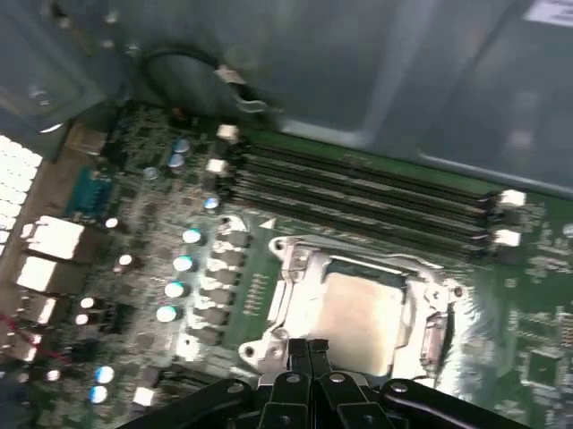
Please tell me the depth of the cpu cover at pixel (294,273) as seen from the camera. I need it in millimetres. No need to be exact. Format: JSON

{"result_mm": 181}

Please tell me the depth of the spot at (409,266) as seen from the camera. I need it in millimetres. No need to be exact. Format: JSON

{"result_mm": 180}

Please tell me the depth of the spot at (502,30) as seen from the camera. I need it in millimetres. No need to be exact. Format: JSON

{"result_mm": 103}

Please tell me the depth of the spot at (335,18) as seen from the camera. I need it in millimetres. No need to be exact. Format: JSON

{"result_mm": 117}

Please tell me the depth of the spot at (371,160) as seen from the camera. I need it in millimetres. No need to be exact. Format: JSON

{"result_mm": 195}

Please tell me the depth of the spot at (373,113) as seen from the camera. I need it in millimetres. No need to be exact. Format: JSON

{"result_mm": 165}

